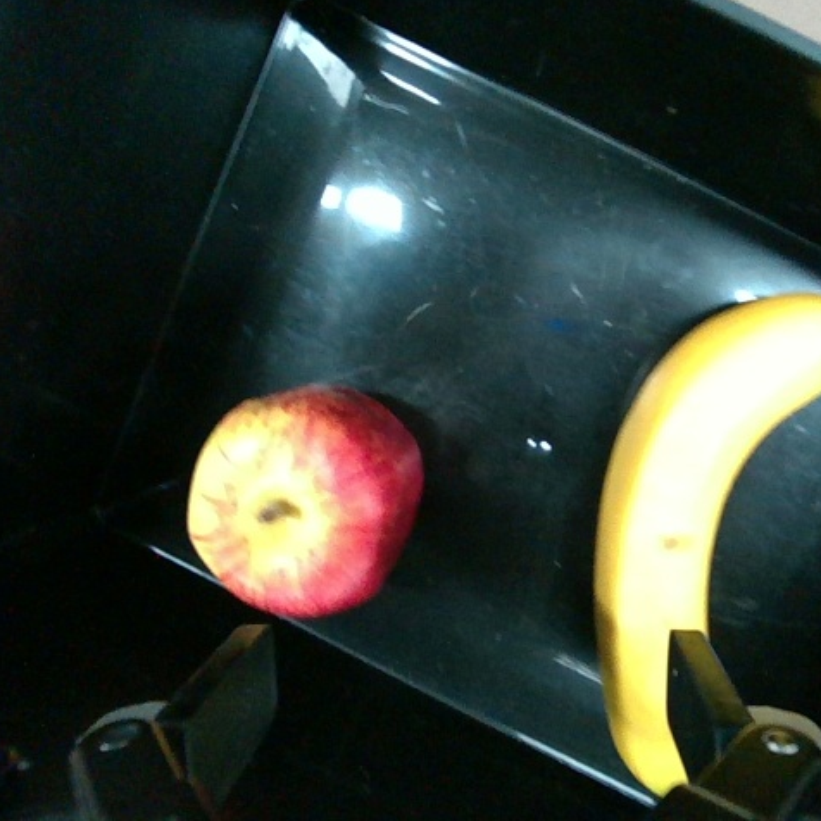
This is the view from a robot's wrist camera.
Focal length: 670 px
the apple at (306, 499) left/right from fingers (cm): 4.9 left
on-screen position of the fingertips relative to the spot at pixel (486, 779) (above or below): above
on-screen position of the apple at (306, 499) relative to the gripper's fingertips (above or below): above
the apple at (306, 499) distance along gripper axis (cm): 3.1
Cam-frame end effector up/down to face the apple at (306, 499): up
